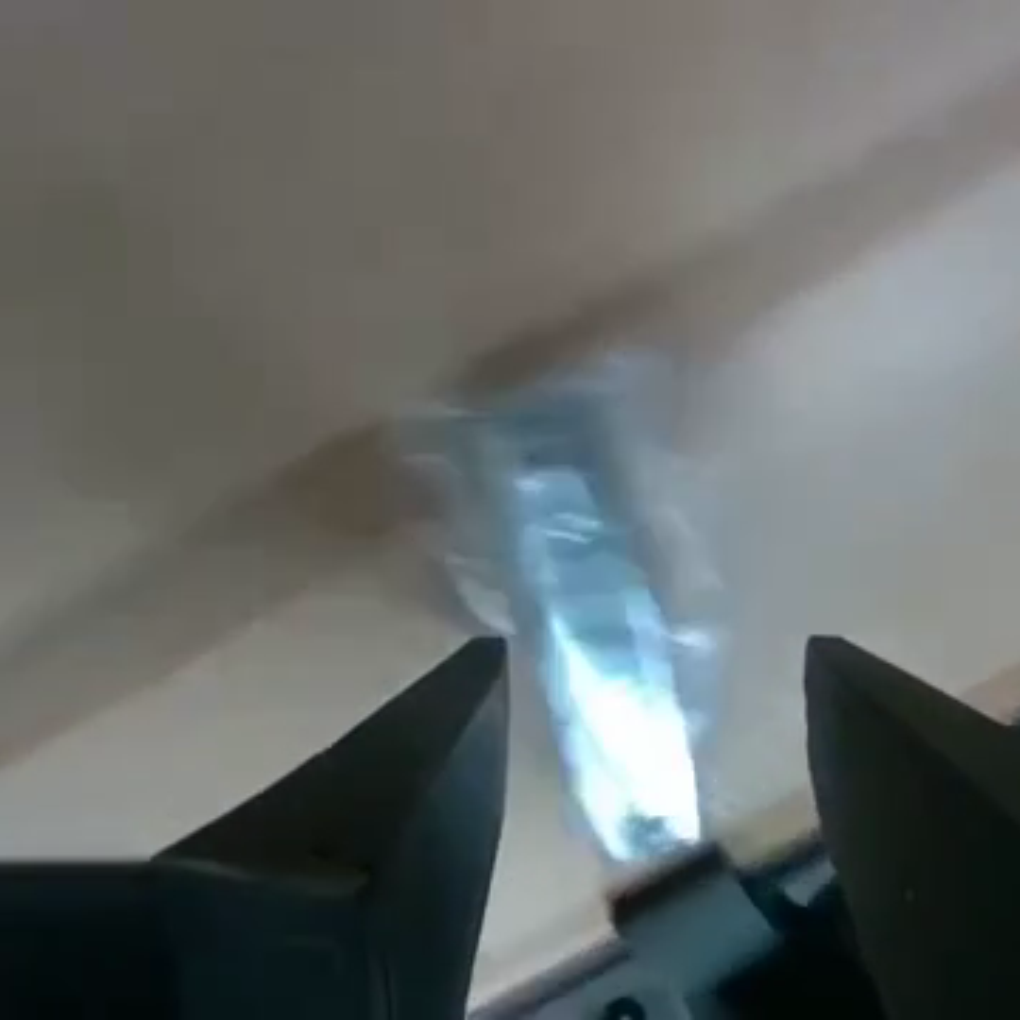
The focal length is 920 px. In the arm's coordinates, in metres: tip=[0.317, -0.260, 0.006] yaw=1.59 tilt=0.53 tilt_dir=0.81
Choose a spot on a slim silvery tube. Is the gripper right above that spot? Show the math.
Slim silvery tube: pixel (579, 613)
Going straight down, the gripper lands at: (620, 597)
Error right in the image ~ -0.006 m
Error up in the image ~ -0.001 m
Image right, in the arm's axes = (cos(yaw), sin(yaw)) = (cos(1.59), sin(1.59)) = (-0.019, 1.000)
Image up, in the arm's axes = (-sin(yaw), cos(yaw)) = (-1.000, -0.019)
Move = error right * image right + error up * image up = -0.006 * (-0.019, 1.000) + (-0.001) * (-1.000, -0.019) = (0.001, -0.006) m
Target = tip + move = (0.317, -0.260) + (0.001, -0.006) = (0.318, -0.266) m
Distance to move = sqrt(0.001**2 + (-0.006)**2) = 0.006 m
Lined up (within 0.02 m)? 0.006 < 0.02, so yes
